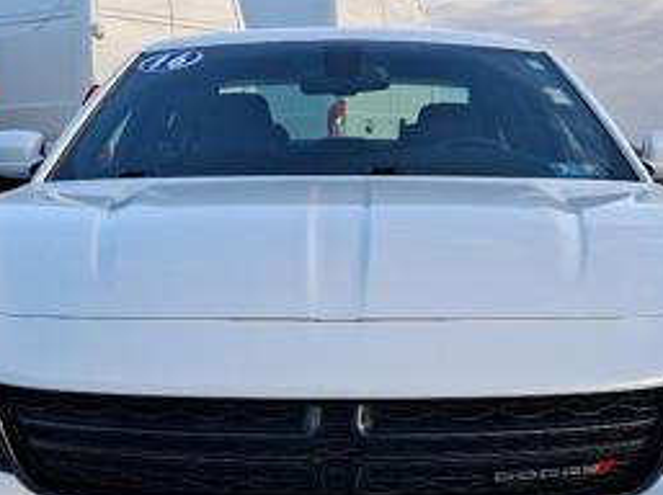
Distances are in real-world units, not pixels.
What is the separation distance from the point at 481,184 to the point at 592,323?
1.03 m

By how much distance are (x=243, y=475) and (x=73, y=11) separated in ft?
30.4

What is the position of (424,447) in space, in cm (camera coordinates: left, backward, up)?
(-15, -192, -32)

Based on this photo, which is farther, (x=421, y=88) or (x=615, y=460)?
(x=421, y=88)

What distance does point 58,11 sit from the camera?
35.5 feet

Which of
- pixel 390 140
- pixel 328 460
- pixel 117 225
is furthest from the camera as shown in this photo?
pixel 390 140

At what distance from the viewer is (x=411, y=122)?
138 inches

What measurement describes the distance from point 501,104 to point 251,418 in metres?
1.96

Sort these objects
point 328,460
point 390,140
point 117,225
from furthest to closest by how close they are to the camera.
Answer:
point 390,140
point 117,225
point 328,460

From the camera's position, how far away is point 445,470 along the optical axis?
75.6 inches

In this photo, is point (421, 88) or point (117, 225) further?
point (421, 88)

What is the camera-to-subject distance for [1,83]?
11312 mm

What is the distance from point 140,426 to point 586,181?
1.66 m

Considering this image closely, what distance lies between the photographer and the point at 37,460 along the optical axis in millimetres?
2019

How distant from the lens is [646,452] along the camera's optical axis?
2001mm

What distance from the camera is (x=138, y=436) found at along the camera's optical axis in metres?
1.96

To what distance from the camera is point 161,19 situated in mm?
11148

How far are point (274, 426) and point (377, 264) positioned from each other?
1.38 feet

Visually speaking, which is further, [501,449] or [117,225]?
[117,225]

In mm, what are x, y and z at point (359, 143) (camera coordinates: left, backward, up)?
(-77, -3357, 277)

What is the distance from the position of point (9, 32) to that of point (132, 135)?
323 inches

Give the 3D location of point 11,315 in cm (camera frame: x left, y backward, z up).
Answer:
(55, -213, -12)

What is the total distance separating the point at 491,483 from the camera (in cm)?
194
